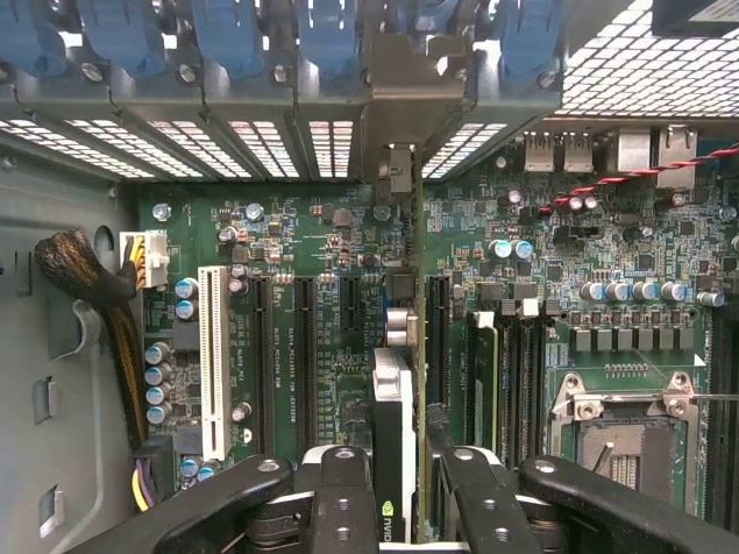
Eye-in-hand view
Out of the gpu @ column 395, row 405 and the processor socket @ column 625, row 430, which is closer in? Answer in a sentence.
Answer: Between the gpu @ column 395, row 405 and the processor socket @ column 625, row 430, the one that comes first in depth is the gpu.
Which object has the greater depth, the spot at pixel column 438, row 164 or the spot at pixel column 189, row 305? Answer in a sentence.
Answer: Of the two, the spot at pixel column 438, row 164 and the spot at pixel column 189, row 305, the farther is the spot at pixel column 189, row 305.
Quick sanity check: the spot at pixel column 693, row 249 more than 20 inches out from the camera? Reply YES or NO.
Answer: NO
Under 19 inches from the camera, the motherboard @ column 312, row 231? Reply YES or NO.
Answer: YES
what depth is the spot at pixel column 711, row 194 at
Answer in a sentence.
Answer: The range from the camera to the spot at pixel column 711, row 194 is 8.9 inches.
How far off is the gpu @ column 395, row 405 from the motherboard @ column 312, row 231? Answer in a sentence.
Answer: distance from the motherboard @ column 312, row 231 to the gpu @ column 395, row 405 is roughly 4.1 inches
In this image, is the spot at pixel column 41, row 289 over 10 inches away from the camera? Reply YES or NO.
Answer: NO
